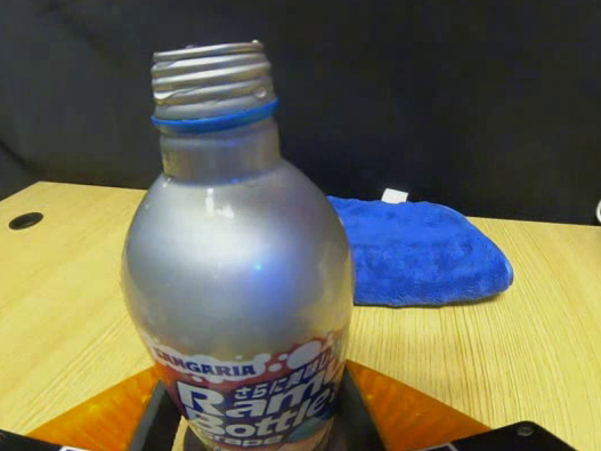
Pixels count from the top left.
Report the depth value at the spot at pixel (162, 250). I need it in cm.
7.2 centimetres
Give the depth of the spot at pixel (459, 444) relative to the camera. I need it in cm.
7.0 centimetres
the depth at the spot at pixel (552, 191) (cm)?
32.7 centimetres
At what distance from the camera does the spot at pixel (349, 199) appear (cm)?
36.2 centimetres
